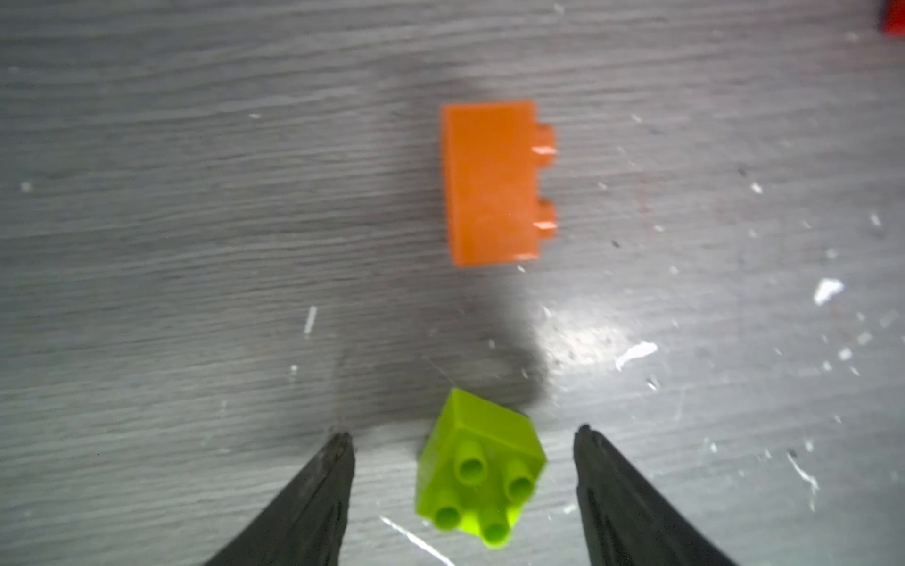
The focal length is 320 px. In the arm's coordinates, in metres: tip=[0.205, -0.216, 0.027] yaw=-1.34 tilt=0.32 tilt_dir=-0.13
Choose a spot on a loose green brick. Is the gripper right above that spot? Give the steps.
Loose green brick: pixel (477, 471)
Going straight down, the gripper lands at: (460, 452)
Error right in the picture ≈ 0.002 m
Error up in the picture ≈ 0.006 m (measured in the arm's xy plane; from this camera angle, the point appears below the landing spot)
Picture right, in the arm's axes = (cos(yaw), sin(yaw)) = (cos(-1.34), sin(-1.34)) = (0.229, -0.973)
Picture up, in the arm's axes = (-sin(yaw), cos(yaw)) = (0.973, 0.229)
Move = error right × picture right + error up × picture up = 0.002 × (0.229, -0.973) + 0.006 × (0.973, 0.229) = (0.006, -0.001) m
Goal = tip + move = (0.205, -0.216) + (0.006, -0.001) = (0.211, -0.217) m
Length of the move = √(0.006² + (-0.001)²) = 0.006 m
Lined up (within 0.02 m)? 0.006 < 0.02, so yes
